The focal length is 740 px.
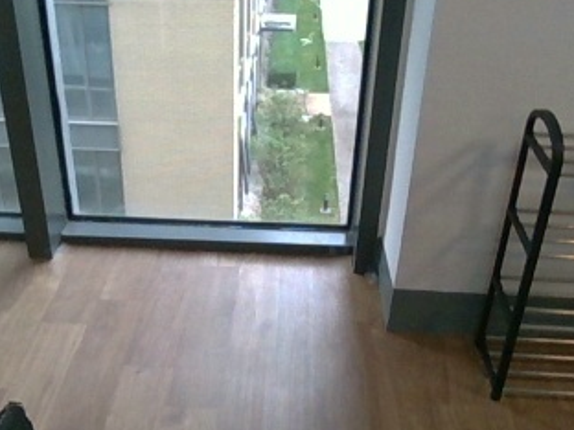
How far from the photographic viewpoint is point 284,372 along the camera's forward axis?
1.347 metres

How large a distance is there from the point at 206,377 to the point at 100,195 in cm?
59.1

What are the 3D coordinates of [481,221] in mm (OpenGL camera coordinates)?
(330, -13, -1270)

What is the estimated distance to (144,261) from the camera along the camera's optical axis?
66.46 inches

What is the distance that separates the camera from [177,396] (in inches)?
50.46

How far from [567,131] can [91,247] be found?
1088 mm

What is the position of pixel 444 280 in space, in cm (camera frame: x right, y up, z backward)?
(28.3, -11.9, -133.1)

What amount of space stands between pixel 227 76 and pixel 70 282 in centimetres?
56.1

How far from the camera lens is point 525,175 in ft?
3.982

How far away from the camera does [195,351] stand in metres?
1.392

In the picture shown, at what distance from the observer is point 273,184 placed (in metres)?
1.693

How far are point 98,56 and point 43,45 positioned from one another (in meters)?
0.117

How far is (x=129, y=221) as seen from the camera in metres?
1.749

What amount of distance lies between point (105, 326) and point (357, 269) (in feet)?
1.849

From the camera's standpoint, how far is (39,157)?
1.580m

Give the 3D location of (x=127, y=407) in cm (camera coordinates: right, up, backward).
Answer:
(-27.7, -33.5, -124.8)

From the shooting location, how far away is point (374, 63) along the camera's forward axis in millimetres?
1427

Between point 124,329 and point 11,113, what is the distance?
505mm
